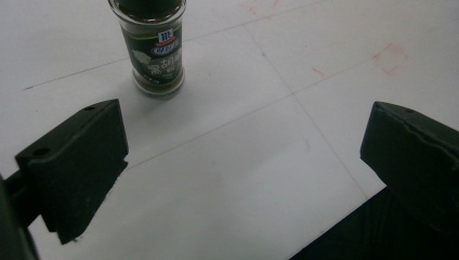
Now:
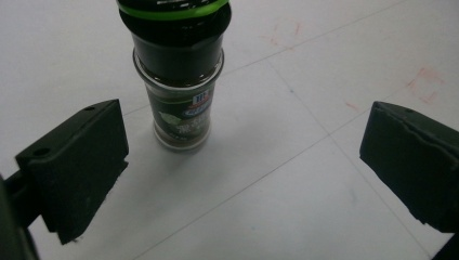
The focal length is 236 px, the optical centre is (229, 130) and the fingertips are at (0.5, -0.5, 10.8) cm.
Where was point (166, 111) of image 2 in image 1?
[137, 48]
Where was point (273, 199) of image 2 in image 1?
[235, 142]
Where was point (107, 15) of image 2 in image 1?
out of view
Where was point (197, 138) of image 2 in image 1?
[169, 83]
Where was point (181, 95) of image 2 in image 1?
[148, 30]
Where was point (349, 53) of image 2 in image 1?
[322, 25]
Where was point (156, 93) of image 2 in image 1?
[127, 29]
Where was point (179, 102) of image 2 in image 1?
[146, 38]
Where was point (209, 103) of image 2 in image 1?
[177, 46]
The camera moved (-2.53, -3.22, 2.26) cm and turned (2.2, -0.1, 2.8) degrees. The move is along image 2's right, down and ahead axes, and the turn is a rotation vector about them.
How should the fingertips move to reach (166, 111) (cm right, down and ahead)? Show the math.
In image 1: (137, 48)
Lens distortion: small
With the camera's turn undone = (137, 48) rotated by (-2.2, 0.1, -2.8) degrees = (135, 63)
Shift in y = 63 - 111 = -48 px
Pixels from centre = 63 - 130 = -67 px
Depth = (focal length * move down - pixels from centre * move ahead) / shift = (236 * (-3.22) - (-67) * 2.26) / (-48) = (-759.92 - (-151.42)) / (-48) = -608.5 / (-48) = 12.7 cm
Right of the camera = (x - centre x) * depth / focal length = (166 - 229) * 12.7 / 236 = -3.4 cm
Down from the camera = (y - centre y) * depth / focal length = (111 - 130) * 12.7 / 236 = -1.0 cm
Offset = (right, down, depth) - fingertips = (-3.4, -1.0, 12.7) - (0.5, -0.5, 10.8) = (-3.9, -0.5, 1.9) cm
Would the fingertips close on that exact spot? no
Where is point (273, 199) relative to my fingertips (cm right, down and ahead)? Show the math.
In image 1: (235, 142)
Lens distortion: small
With the camera's turn undone = (235, 142) rotated by (-2.2, 0.1, -2.8) degrees = (236, 151)
Shift in y = 151 - 199 = -48 px
Pixels from centre = 151 - 130 = 21 px
Depth = (focal length * move down - pixels from centre * move ahead) / shift = (236 * (-3.22) - 21 * 2.26) / (-48) = (-759.92 - 47.46) / (-48) = -807.38 / (-48) = 16.8 cm
Right of the camera = (x - centre x) * depth / focal length = (273 - 229) * 16.8 / 236 = 3.1 cm
Down from the camera = (y - centre y) * depth / focal length = (199 - 130) * 16.8 / 236 = 4.9 cm
Offset = (right, down, depth) - fingertips = (3.1, 4.9, 16.8) - (0.5, -0.5, 10.8) = (2.6, 5.4, 6.0) cm
Would the fingertips close on that exact spot? no
